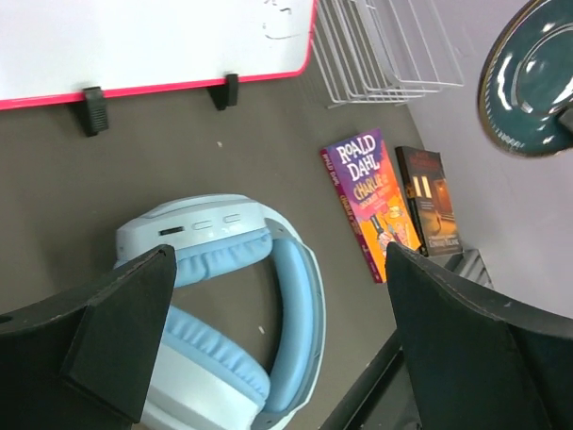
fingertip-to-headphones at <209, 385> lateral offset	37 mm left
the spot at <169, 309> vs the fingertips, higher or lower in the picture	lower
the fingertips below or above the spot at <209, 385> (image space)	above
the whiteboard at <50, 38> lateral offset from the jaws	145 mm left
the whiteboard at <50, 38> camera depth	230 mm
